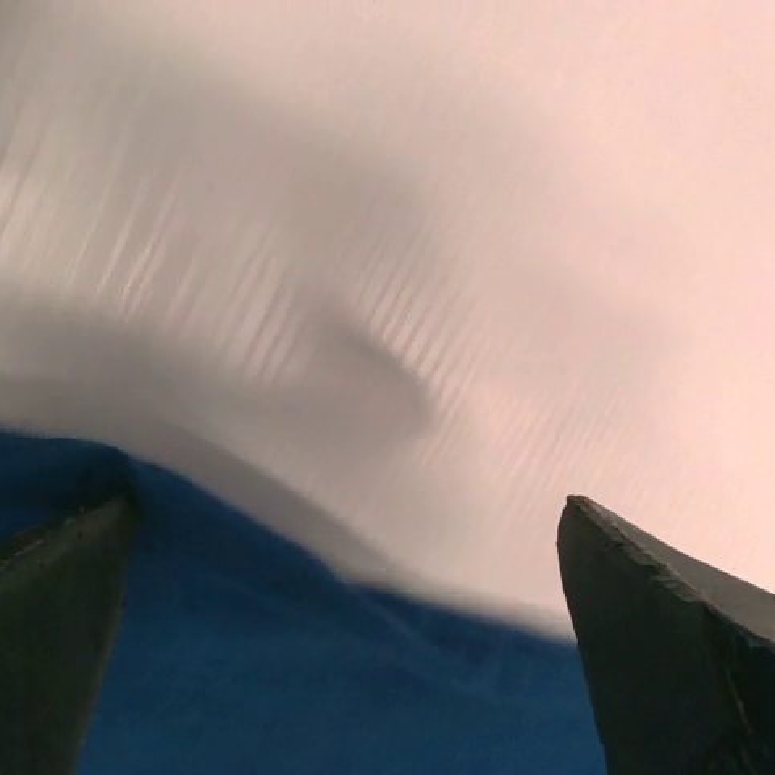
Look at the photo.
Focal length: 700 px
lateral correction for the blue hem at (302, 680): left
